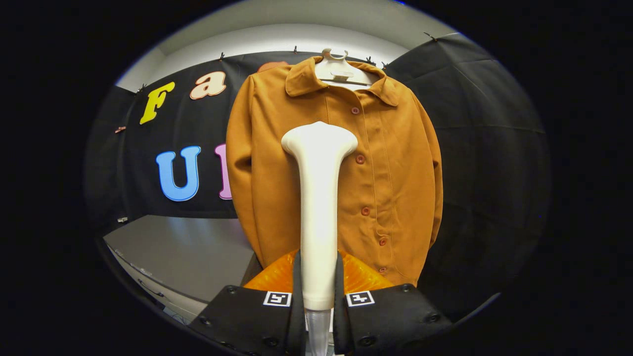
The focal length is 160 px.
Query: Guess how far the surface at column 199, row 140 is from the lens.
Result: 0.626 meters.
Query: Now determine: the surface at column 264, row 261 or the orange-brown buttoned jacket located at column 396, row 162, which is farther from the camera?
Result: The orange-brown buttoned jacket located at column 396, row 162.
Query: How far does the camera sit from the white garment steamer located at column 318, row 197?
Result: 0.134 meters.
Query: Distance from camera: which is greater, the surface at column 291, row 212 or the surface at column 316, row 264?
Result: The surface at column 291, row 212.
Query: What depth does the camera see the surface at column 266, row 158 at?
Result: 0.239 meters.
